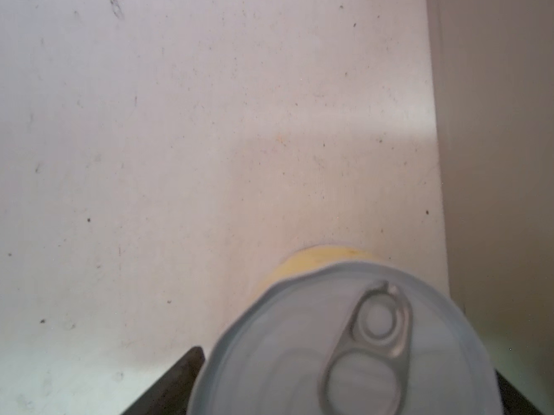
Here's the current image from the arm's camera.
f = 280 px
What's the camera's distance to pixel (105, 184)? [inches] roughly 5.5 in
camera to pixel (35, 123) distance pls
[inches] roughly 5.7 in
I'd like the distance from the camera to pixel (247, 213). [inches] roughly 5.2 in
